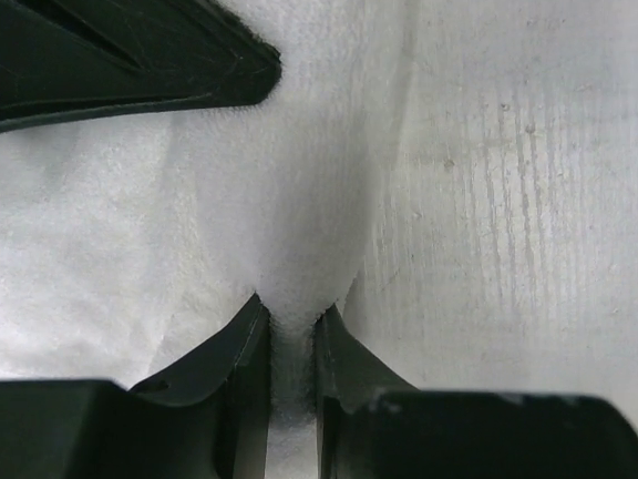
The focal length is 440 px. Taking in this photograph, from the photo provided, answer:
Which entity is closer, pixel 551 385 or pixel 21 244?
pixel 551 385

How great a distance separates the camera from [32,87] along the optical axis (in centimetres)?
11.3

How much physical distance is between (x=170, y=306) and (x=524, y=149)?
14.7cm

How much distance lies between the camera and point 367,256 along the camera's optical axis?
0.535ft

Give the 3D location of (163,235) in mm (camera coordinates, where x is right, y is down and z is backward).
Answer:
(-63, -2, -174)

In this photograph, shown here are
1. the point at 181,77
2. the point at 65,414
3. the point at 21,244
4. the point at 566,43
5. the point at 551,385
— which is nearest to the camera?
the point at 65,414

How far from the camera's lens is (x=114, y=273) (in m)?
0.182

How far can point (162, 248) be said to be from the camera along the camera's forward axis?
6.90 inches

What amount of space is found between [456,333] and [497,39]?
101 millimetres

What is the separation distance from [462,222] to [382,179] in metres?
0.032

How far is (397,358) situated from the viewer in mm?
169

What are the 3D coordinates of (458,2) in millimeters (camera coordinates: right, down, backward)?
(44, -75, -141)

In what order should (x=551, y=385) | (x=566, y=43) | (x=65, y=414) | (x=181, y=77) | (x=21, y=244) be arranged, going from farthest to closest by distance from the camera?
1. (x=21, y=244)
2. (x=551, y=385)
3. (x=566, y=43)
4. (x=181, y=77)
5. (x=65, y=414)

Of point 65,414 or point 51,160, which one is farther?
point 51,160

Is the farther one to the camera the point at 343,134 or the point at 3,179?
the point at 3,179

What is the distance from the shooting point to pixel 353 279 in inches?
6.05

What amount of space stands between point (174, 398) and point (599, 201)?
0.146m

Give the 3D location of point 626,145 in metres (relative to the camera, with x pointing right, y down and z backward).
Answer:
(0.098, -0.030, -0.141)

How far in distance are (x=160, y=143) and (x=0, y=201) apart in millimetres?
81

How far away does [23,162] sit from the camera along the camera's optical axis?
0.178 m

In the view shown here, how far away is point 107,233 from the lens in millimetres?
179

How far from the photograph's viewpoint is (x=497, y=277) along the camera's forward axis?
0.514ft

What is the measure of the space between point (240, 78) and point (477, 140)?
0.082 metres
